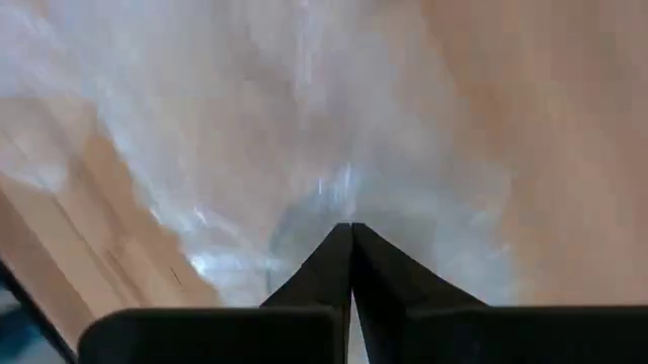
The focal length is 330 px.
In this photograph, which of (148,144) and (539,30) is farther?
(148,144)

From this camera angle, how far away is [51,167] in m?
0.261

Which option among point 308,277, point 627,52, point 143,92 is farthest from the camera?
point 143,92

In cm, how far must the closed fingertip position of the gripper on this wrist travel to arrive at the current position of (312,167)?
11.9

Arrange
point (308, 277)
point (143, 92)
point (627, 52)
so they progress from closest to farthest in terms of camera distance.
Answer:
point (308, 277) < point (627, 52) < point (143, 92)

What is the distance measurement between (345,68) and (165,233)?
0.185m

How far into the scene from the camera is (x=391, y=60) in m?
0.197

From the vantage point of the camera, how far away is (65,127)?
24.9 centimetres

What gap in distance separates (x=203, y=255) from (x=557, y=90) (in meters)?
0.262

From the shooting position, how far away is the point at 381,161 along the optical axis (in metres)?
0.214

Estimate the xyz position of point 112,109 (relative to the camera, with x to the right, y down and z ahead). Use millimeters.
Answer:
(-152, -54, 238)

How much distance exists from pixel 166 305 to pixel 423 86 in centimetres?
26.5

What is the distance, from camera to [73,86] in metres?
0.239

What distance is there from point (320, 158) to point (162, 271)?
0.540 feet

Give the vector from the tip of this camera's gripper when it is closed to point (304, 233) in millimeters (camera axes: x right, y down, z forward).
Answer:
(-22, 17, 128)

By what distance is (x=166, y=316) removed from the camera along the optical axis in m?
0.034

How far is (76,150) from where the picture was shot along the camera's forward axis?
0.253m

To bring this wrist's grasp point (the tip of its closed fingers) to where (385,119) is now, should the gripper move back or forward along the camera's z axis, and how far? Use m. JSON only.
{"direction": "forward", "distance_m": 0.098}

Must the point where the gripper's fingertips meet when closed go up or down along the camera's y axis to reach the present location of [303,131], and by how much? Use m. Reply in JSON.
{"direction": "up", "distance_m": 0.053}

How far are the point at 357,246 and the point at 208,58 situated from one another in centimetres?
18.3

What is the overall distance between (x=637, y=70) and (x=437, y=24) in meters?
0.109

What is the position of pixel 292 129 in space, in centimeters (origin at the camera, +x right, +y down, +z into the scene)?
(-1.9, -3.6, 21.9)

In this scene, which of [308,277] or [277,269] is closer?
[308,277]

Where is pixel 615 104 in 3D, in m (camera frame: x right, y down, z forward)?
(0.165, -0.044, 0.183)

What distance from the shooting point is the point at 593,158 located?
0.191 m

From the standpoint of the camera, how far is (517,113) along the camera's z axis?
0.192 metres
